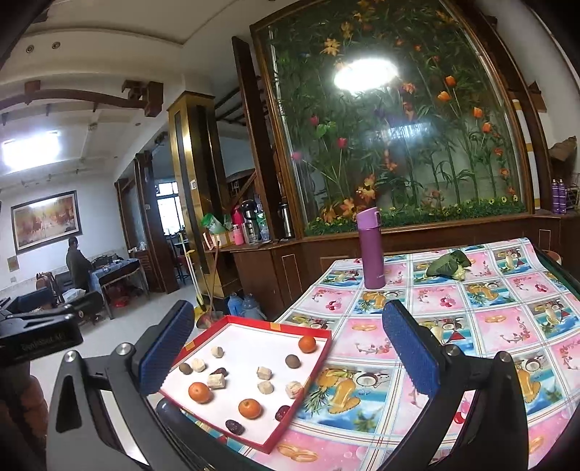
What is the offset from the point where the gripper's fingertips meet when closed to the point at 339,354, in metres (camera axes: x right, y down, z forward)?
(0.095, 0.175, 0.234)

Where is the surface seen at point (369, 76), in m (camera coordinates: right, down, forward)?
(0.589, -1.158, 1.205)

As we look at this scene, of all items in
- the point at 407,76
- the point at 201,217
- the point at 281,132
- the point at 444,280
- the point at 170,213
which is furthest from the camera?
the point at 170,213

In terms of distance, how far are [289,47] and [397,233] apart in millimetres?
1774

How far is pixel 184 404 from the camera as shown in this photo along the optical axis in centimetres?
26.1

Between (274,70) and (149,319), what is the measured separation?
3.207m

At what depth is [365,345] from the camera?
37.0 centimetres

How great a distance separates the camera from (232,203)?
234.9 cm

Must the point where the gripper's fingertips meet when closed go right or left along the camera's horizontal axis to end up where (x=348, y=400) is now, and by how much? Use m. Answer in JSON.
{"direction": "right", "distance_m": 0.086}

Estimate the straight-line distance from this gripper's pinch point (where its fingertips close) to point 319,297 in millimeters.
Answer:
508

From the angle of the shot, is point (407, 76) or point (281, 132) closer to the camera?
point (407, 76)

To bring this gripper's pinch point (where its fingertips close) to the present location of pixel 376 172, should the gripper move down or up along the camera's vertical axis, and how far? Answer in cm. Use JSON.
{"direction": "up", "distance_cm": 48.9}

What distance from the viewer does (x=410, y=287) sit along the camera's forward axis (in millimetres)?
540

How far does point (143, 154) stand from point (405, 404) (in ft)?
14.328

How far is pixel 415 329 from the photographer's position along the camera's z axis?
0.075 metres

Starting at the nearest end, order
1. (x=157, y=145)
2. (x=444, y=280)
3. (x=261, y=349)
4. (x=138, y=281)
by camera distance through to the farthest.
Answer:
1. (x=261, y=349)
2. (x=444, y=280)
3. (x=157, y=145)
4. (x=138, y=281)

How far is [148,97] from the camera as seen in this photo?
1.693 m

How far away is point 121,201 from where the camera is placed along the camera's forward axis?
3938mm

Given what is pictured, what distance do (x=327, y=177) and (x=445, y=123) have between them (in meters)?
0.985

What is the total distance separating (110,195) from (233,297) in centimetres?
437.0

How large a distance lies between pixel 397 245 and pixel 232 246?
1404 mm

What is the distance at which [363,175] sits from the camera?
1.451 m

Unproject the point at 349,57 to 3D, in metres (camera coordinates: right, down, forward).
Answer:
(0.466, -1.364, 1.214)

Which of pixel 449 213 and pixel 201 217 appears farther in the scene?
pixel 201 217

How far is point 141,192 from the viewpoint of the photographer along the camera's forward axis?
320.2 centimetres

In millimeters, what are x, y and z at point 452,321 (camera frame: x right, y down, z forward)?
(331, 166, 333)

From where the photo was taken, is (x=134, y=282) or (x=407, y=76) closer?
(x=407, y=76)
